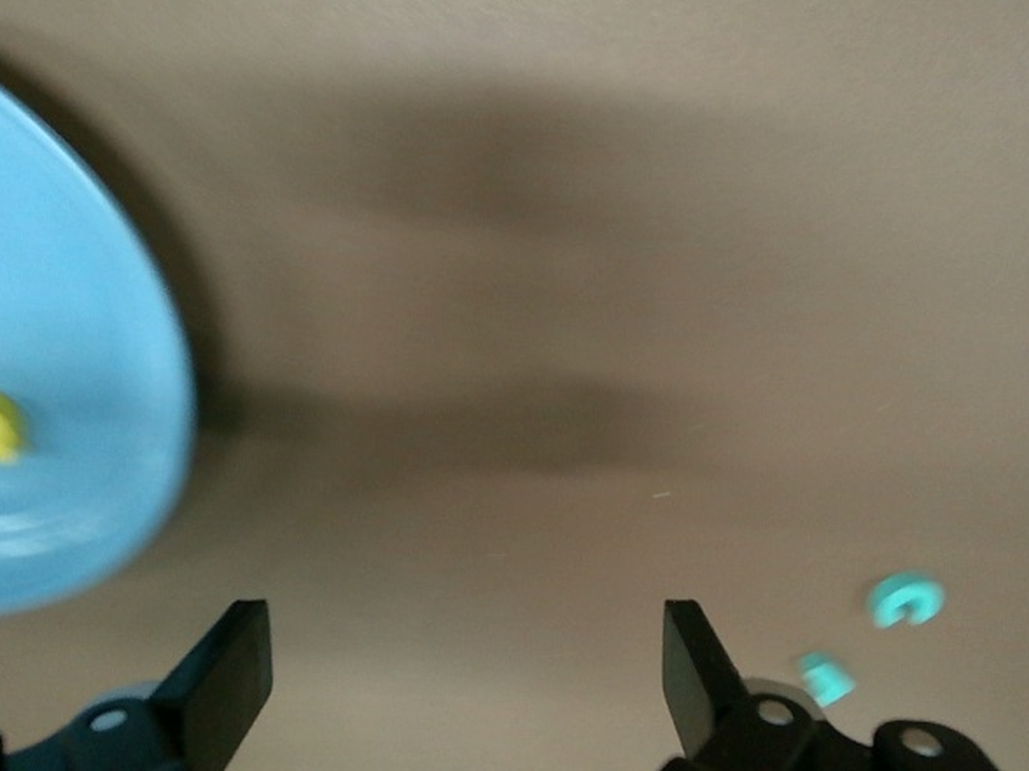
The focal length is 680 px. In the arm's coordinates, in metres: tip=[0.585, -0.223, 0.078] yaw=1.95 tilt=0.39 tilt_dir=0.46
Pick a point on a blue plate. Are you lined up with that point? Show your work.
Blue plate: at (42, 439)
Going straight down, the gripper lands at: (471, 422)
Error right in the picture ~ -0.145 m
Error up in the picture ~ 0.006 m, after correcting for the viewing angle (in raw pixels, the point is below the landing spot)
Picture right, in the arm's axes = (cos(yaw), sin(yaw)) = (cos(1.95), sin(1.95)) = (-0.370, 0.929)
Picture up, in the arm's axes = (-sin(yaw), cos(yaw)) = (-0.929, -0.370)
Move = error right * picture right + error up * picture up = -0.145 * (-0.370, 0.929) + 0.006 * (-0.929, -0.370) = (0.048, -0.137) m
Goal = tip + move = (0.585, -0.223) + (0.048, -0.137) = (0.633, -0.360) m
Length of the move = sqrt(0.048**2 + (-0.137)**2) = 0.145 m
Lined up (within 0.02 m)? 0.145 >= 0.02, so no
